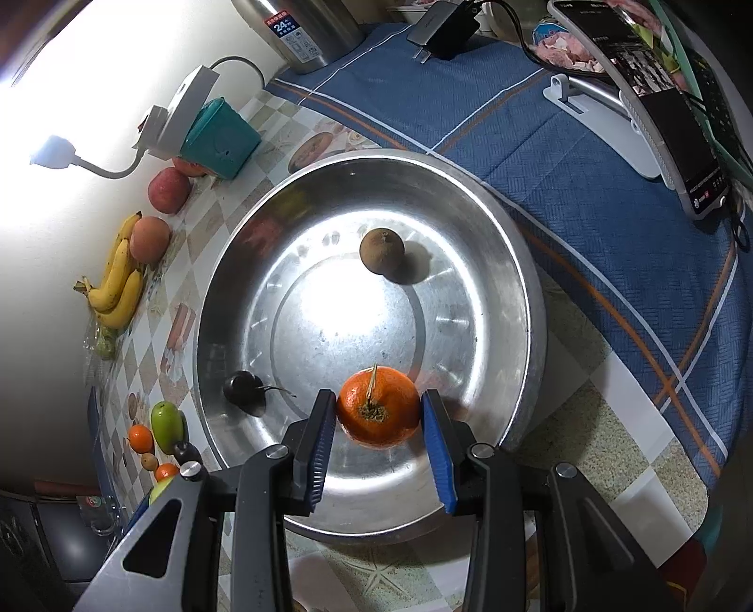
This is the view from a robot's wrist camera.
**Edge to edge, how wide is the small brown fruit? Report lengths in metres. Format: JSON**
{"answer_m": 0.026}

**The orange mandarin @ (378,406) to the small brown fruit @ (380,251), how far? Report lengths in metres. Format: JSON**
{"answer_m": 0.082}

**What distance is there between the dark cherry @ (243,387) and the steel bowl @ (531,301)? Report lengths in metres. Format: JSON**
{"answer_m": 0.187}

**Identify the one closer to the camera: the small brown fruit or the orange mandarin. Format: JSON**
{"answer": "orange mandarin"}

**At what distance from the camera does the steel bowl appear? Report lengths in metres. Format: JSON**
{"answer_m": 0.104}

